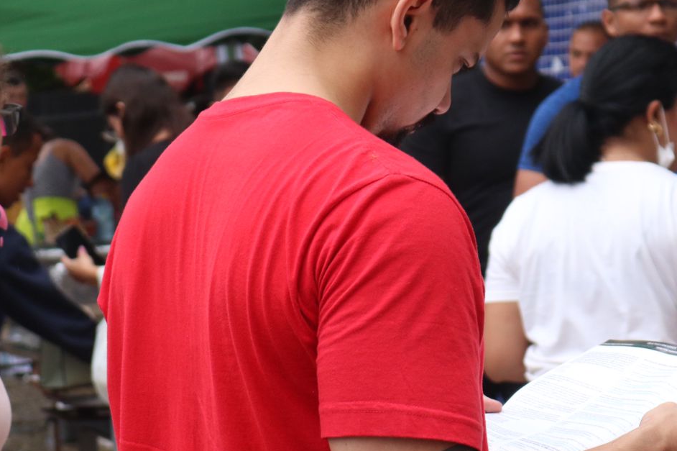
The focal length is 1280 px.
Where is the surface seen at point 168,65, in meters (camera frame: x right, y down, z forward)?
(-1.38, -1.30, 10.55)

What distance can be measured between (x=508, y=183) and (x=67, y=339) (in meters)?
1.76

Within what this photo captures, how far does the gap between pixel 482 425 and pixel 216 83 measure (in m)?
5.10

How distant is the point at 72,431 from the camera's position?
5.09 meters

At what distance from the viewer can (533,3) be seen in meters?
5.23

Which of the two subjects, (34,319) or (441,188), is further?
(34,319)

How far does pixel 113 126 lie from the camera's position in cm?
598

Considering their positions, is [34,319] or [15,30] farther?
[15,30]

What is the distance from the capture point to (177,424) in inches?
60.5

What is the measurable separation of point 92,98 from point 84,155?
3.87 metres

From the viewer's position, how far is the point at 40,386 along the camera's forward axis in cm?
452

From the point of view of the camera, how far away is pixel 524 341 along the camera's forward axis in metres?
3.19

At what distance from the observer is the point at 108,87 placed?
19.0 ft

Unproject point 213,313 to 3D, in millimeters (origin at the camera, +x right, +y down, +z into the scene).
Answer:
(-136, 95, 1410)

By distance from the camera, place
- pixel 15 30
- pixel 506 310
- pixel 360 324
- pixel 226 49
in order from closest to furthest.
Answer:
pixel 360 324, pixel 506 310, pixel 15 30, pixel 226 49

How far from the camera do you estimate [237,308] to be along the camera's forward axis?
1.38 metres

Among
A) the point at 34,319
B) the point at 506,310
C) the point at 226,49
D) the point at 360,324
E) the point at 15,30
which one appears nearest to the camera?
the point at 360,324

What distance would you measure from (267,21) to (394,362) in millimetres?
6844

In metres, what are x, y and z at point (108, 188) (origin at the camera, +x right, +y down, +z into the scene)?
(-1.69, -0.28, 9.60)

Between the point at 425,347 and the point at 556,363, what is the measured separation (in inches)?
71.3

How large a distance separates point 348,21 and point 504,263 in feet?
5.73

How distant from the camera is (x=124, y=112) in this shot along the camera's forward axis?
549 cm

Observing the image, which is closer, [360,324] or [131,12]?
[360,324]
